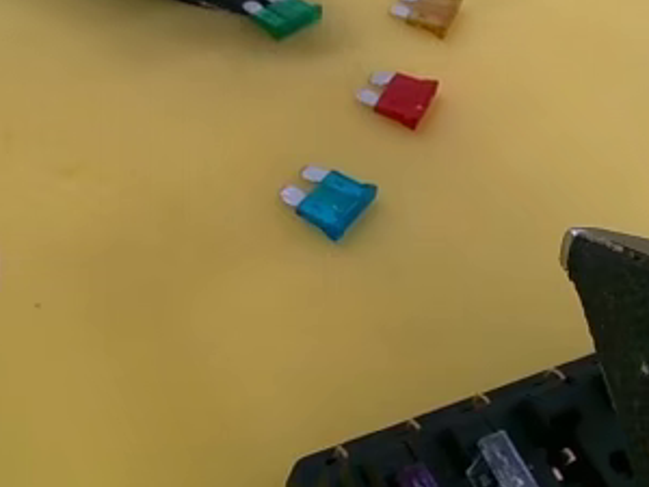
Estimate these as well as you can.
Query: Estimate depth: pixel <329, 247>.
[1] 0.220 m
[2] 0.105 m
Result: [1] 0.220 m
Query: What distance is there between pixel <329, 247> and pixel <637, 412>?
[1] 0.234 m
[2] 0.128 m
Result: [2] 0.128 m
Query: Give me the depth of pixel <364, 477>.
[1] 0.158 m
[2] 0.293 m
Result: [1] 0.158 m
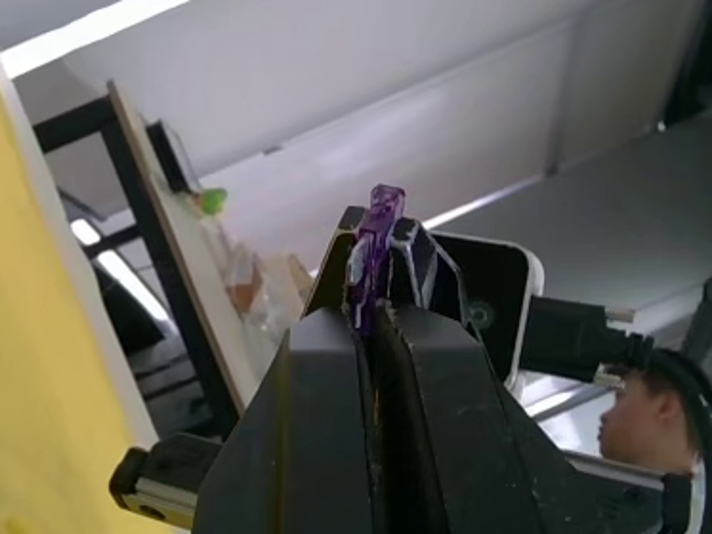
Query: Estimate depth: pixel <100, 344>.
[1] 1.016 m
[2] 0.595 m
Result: [2] 0.595 m
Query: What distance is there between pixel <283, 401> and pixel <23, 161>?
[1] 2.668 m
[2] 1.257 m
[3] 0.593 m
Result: [3] 0.593 m
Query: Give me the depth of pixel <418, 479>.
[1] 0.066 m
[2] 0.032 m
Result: [1] 0.066 m
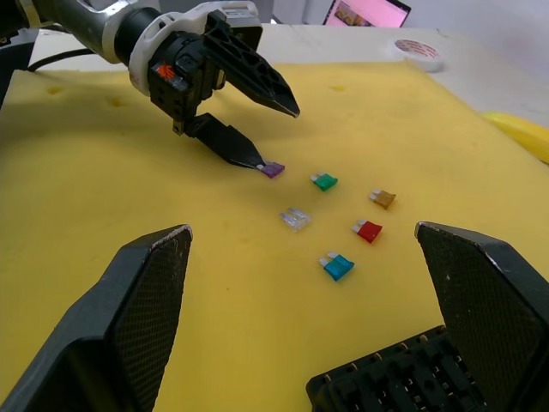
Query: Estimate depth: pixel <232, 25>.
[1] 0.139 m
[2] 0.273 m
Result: [2] 0.273 m
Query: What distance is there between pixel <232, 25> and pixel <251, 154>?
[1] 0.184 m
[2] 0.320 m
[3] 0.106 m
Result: [3] 0.106 m
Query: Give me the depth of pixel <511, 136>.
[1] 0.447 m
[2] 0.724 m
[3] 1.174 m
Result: [1] 0.447 m
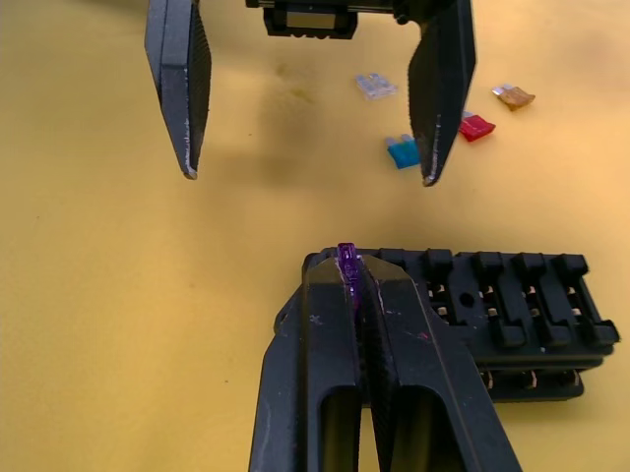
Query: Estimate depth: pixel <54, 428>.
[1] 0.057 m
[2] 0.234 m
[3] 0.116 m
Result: [3] 0.116 m
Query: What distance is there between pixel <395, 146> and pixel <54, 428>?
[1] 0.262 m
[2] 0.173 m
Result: [2] 0.173 m
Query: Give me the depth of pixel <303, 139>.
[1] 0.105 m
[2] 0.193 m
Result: [2] 0.193 m
